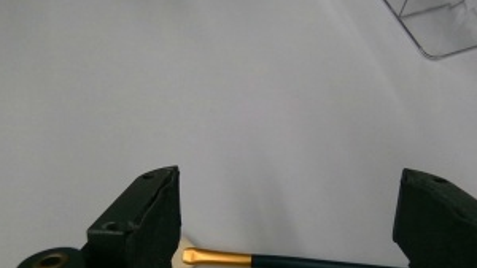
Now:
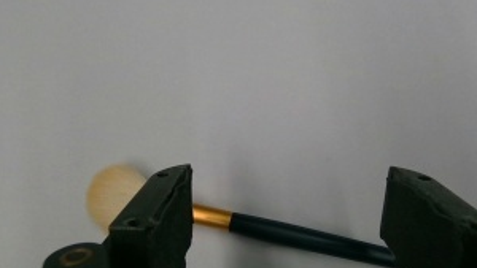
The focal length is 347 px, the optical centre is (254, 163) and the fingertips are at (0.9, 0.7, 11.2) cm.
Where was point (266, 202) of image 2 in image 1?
[285, 242]
